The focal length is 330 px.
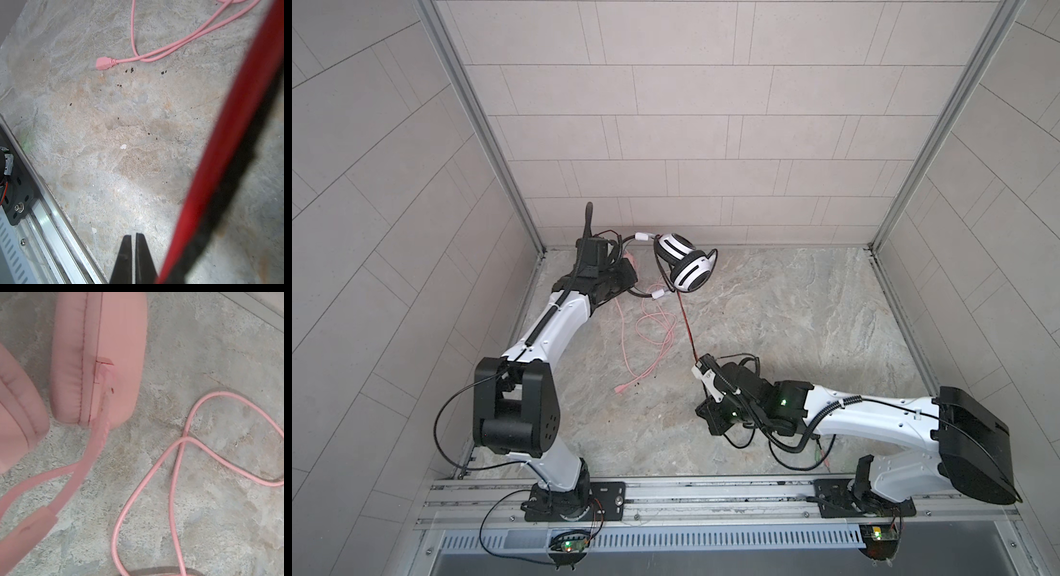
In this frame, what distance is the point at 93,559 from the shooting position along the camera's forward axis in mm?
267

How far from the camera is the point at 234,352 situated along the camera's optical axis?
34.9 centimetres

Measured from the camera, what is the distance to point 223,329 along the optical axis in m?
0.350

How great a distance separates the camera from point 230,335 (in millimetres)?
352

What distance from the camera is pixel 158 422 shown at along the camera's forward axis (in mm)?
306

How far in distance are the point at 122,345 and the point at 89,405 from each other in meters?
0.039

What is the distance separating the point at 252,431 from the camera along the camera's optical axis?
33.5cm

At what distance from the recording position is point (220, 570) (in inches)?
11.51

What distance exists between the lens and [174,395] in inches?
12.46

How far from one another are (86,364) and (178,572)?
0.570ft

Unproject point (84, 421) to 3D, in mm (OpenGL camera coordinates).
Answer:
(-31, 7, -227)

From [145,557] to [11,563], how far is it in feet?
0.516

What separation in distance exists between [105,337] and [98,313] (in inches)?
0.47

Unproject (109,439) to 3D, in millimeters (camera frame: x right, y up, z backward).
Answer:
(-22, -5, -290)

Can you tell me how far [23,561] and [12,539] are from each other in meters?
0.131

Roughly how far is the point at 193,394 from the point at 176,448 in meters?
0.053

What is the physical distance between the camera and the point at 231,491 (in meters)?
0.313

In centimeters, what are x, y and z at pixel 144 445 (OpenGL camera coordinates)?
(0.4, -1.0, -29.8)
